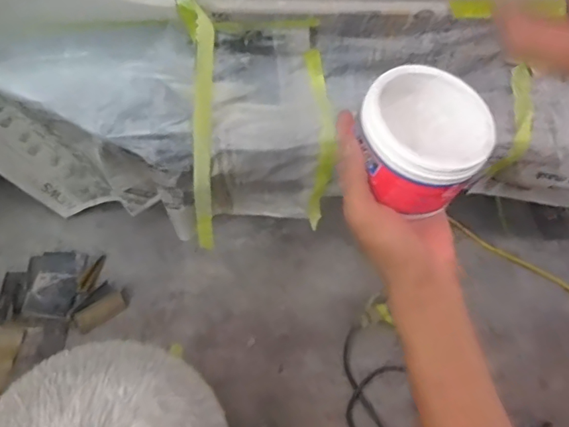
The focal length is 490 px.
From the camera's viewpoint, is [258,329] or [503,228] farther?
[503,228]

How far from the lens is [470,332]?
1.252 feet

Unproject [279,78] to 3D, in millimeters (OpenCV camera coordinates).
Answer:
(-5, -155, 566)

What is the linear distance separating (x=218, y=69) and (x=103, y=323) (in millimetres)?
429

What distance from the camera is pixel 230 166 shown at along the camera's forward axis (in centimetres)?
53.8

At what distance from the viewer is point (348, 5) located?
48.6cm

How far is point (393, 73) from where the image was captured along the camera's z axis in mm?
393

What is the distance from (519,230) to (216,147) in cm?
63.4

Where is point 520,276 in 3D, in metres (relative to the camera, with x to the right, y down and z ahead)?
(0.410, 0.110, 0.854)

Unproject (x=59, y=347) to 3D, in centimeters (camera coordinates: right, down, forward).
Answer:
(-33.5, 19.9, 73.3)

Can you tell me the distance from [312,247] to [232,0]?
461mm

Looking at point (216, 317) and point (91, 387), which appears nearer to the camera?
point (91, 387)

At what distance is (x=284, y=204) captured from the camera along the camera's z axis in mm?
633

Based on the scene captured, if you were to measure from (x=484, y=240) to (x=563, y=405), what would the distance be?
285 mm

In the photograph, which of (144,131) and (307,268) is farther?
(307,268)

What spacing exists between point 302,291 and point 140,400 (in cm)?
35.6

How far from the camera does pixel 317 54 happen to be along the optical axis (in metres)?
0.57

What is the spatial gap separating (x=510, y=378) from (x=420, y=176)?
0.56 meters

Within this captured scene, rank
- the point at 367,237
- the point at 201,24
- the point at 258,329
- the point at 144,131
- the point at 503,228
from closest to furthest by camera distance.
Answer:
the point at 367,237
the point at 201,24
the point at 144,131
the point at 258,329
the point at 503,228

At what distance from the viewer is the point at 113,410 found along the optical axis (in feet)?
1.59

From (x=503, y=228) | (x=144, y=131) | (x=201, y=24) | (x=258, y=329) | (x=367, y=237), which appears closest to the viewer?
(x=367, y=237)

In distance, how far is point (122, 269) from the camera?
2.618 feet

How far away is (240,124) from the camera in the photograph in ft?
1.74
